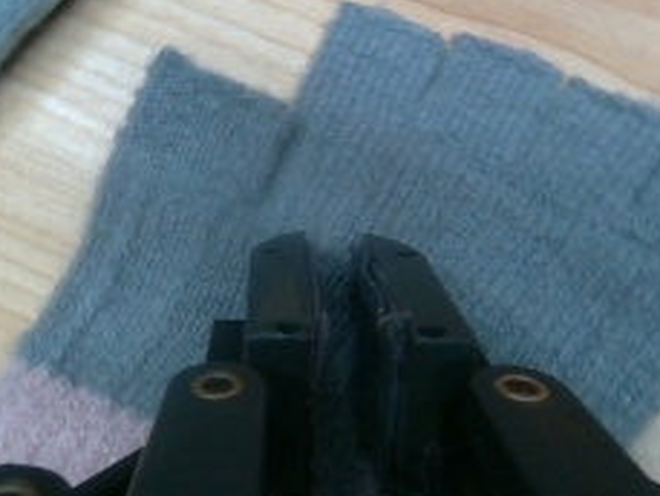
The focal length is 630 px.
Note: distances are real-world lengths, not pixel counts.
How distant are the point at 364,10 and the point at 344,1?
14 millimetres

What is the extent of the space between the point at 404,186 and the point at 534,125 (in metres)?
0.024

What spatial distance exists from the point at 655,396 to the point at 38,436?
91 millimetres

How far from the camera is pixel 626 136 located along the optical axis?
10.4 cm

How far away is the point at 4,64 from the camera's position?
0.135 metres

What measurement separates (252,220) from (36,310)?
50 mm

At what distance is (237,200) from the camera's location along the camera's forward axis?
9.9 cm

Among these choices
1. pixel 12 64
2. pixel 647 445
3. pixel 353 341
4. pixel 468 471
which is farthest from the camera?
pixel 12 64

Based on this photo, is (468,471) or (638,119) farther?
(638,119)

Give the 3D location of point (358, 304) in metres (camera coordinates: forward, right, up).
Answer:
(0.089, 0.004, -0.008)

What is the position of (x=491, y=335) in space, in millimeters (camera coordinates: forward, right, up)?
(92, 23, -13)

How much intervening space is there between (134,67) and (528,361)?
102mm

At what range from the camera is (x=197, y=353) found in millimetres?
92

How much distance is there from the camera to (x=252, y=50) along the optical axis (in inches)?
5.50

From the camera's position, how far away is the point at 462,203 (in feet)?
0.325

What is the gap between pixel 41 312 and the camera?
0.375 ft

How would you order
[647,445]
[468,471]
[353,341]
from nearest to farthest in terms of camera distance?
1. [468,471]
2. [353,341]
3. [647,445]

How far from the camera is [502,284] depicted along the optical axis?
9.4cm

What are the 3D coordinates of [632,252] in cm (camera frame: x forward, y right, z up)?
(9.7, 4.4, -0.1)

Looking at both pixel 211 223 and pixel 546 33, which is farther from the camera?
pixel 546 33

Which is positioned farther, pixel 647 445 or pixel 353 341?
pixel 647 445

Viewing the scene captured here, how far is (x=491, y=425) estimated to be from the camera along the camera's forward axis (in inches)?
2.40

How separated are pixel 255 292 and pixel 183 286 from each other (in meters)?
0.021
